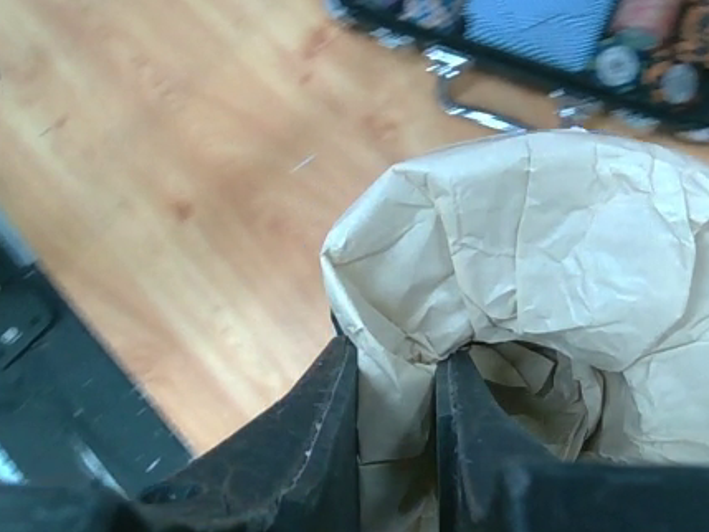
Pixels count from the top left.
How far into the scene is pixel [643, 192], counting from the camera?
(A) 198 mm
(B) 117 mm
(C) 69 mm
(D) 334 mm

B

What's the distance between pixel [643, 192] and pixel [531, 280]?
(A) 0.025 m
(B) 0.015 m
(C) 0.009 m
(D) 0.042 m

A

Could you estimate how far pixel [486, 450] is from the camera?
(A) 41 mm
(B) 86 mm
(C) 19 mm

B

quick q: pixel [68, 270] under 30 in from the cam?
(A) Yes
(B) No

A

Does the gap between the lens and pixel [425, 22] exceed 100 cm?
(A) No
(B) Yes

A

